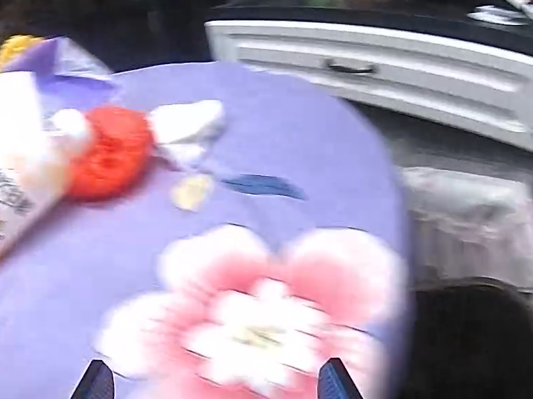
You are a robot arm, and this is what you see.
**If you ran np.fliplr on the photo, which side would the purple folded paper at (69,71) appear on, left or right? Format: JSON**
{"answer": "right"}

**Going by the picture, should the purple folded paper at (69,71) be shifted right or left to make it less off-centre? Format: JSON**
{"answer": "right"}

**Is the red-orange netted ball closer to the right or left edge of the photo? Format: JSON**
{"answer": "left"}

